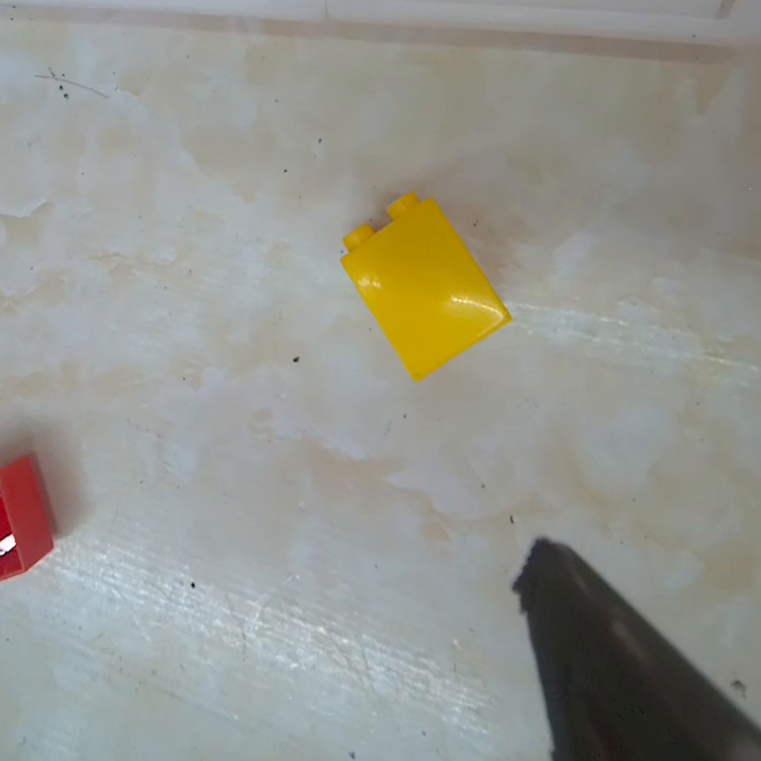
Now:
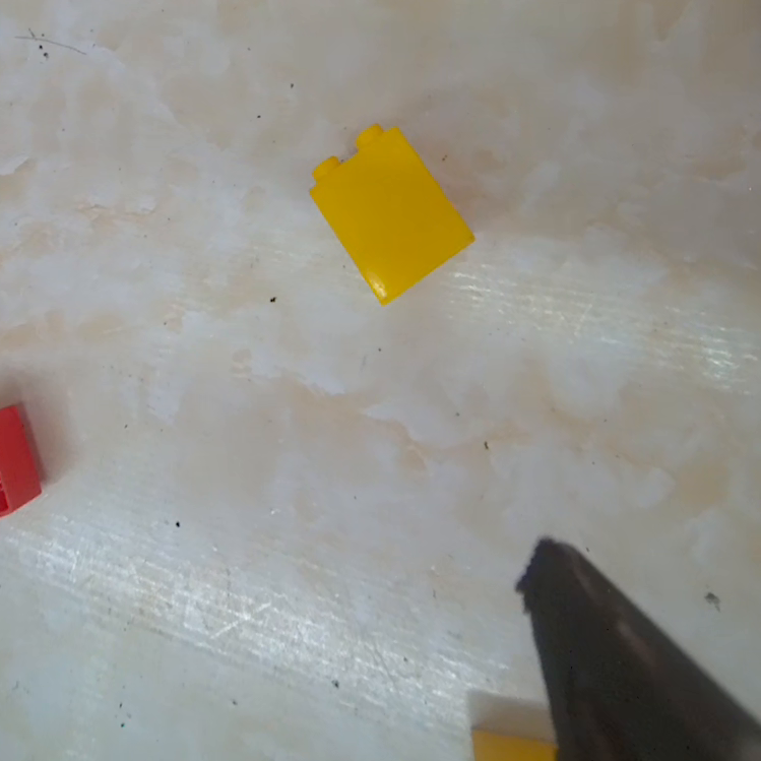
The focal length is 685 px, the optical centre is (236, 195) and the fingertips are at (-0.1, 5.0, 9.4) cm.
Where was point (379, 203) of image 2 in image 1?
[412, 274]
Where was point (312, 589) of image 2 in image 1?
[329, 658]
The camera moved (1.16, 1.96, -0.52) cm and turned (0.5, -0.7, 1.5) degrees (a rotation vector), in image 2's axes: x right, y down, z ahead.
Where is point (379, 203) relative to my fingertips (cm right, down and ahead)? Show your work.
Same point in image 1: (412, 274)
Lens distortion: small, but non-square pixels can throw off triangulation
Depth by eye ≈ 19.8 cm
Right of the camera = (x - centre x) · depth / focal length = (379 - 236) · 19.8 / 685 = 4.1 cm
Down from the camera = (y - centre y) · depth / focal length = (203 - 195) · 19.8 / 685 = 0.2 cm
From the fingertips = (right, down, depth) - fingertips = (4.1, 0.2, 19.8) - (-0.1, 5.0, 9.4) = (4.2, -4.8, 10.4) cm
Between the fingers? no
